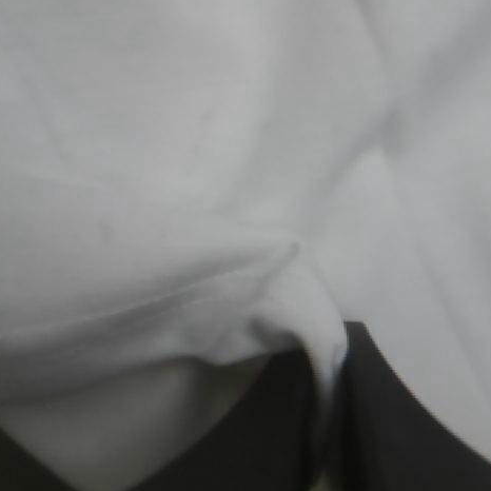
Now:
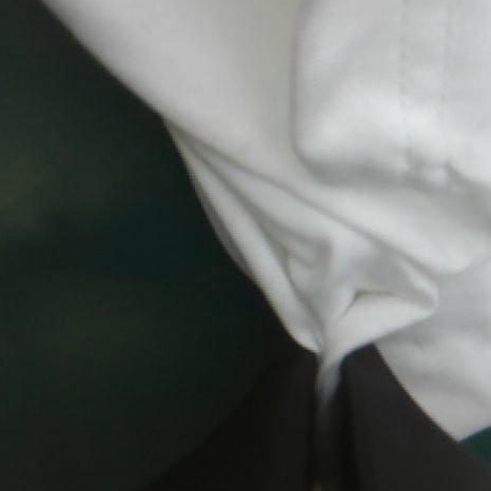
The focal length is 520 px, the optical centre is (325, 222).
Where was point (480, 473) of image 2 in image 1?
on the gripper
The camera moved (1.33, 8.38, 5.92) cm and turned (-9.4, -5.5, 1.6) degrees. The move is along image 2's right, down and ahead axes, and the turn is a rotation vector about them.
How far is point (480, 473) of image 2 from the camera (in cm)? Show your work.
Same point in image 1: it moves with the camera, so can't triangulate
Depth by eye ≈ 6.4 cm
